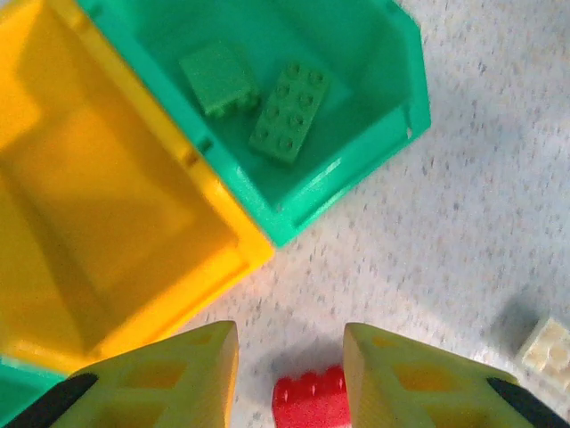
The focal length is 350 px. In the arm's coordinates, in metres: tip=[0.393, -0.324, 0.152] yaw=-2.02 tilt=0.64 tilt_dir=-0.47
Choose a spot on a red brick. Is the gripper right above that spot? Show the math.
Red brick: pixel (311, 402)
Going straight down, the gripper lands at: (288, 300)
Error right in the image ≈ 0.014 m
Error up in the image ≈ -0.053 m
Image right, in the arm's axes = (cos(yaw), sin(yaw)) = (cos(-2.02), sin(-2.02)) = (-0.434, -0.901)
Image up, in the arm's axes = (-sin(yaw), cos(yaw)) = (0.901, -0.434)
Move = error right × image right + error up × image up = 0.014 × (-0.434, -0.901) + (-0.053) × (0.901, -0.434) = (-0.054, 0.010) m
Goal = tip + move = (0.393, -0.324) + (-0.054, 0.010) = (0.339, -0.314) m
Length of the move = √((-0.054)² + 0.010²) = 0.055 m
Lined up (within 0.02 m)? 0.055 ≥ 0.02, so no
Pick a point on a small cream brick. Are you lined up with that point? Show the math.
Small cream brick: pixel (548, 346)
Going straight down, the gripper lands at: (288, 300)
Error right in the image ≈ 0.153 m
Error up in the image ≈ -0.025 m
Image right, in the arm's axes = (cos(yaw), sin(yaw)) = (cos(-2.02), sin(-2.02)) = (-0.434, -0.901)
Image up, in the arm's axes = (-sin(yaw), cos(yaw)) = (0.901, -0.434)
Move = error right × image right + error up × image up = 0.153 × (-0.434, -0.901) + (-0.025) × (0.901, -0.434) = (-0.089, -0.127) m
Goal = tip + move = (0.393, -0.324) + (-0.089, -0.127) = (0.304, -0.451) m
Length of the move = √((-0.089)² + (-0.127)²) = 0.155 m
Lined up (within 0.02 m)? 0.155 ≥ 0.02, so no
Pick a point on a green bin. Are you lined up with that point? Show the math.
Green bin: pixel (352, 174)
Going straight down, the gripper lands at: (288, 300)
Error right in the image ≈ 0.038 m
Error up in the image ≈ 0.074 m
Image right, in the arm's axes = (cos(yaw), sin(yaw)) = (cos(-2.02), sin(-2.02)) = (-0.434, -0.901)
Image up, in the arm's axes = (-sin(yaw), cos(yaw)) = (0.901, -0.434)
Move = error right × image right + error up × image up = 0.038 × (-0.434, -0.901) + 0.074 × (0.901, -0.434) = (0.050, -0.066) m
Goal = tip + move = (0.393, -0.324) + (0.050, -0.066) = (0.443, -0.390) m
Length of the move = √(0.050² + (-0.066)²) = 0.083 m
Lined up (within 0.02 m)? 0.083 ≥ 0.02, so no
